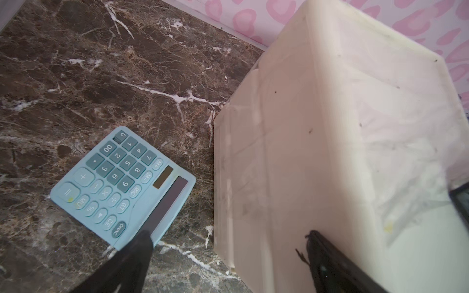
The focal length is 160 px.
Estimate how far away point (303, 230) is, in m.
0.092
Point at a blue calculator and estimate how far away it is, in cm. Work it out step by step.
Pixel: (124, 191)
Opposite edges: (82, 158), (170, 223)
Size in the image = sqrt((170 - 82)^2 + (223 - 158)^2) = 109 px
True size ≈ 13.5 cm
Distance from the camera = focal length * true size / size in the image = 160 * 13.5 / 109 = 19.8 cm
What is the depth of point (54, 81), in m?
0.241
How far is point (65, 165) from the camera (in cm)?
22.0
